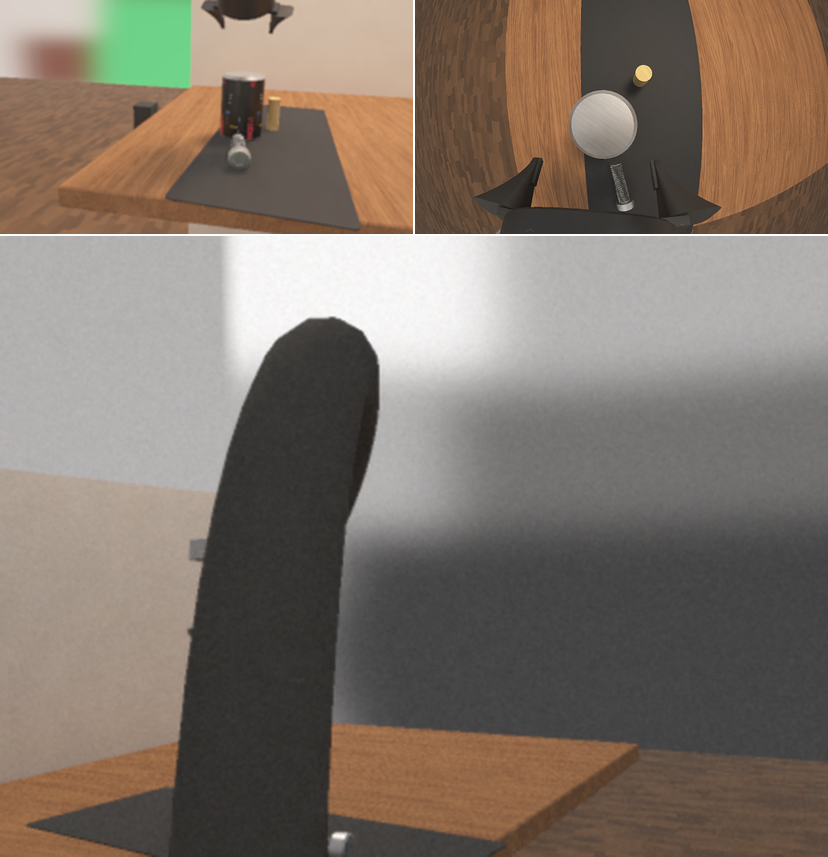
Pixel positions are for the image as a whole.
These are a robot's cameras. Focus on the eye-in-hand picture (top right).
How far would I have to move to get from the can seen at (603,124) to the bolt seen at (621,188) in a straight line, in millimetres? 143 millimetres
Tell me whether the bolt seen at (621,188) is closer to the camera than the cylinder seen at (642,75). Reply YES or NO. NO
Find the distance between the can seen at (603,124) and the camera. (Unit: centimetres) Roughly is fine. 18 centimetres
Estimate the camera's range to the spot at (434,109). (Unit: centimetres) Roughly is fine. 106 centimetres
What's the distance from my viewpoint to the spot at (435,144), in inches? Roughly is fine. 42 inches
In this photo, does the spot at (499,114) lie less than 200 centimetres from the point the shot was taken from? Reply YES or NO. YES
